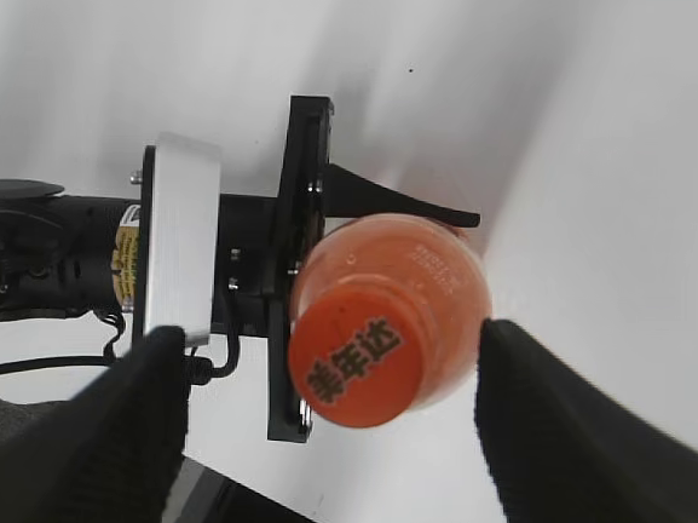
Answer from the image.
- Depth of the surface at (39, 402) from the viewer?
- around 16.6 inches
- How far is the surface at (465, 156) from where the picture was taken?
- around 13.6 inches
- Could you check if the surface at (231, 354) is closer to the camera than 4 inches? True or false?
- false
- Estimate how far from the lens the surface at (595, 155) is.
- around 13.0 inches
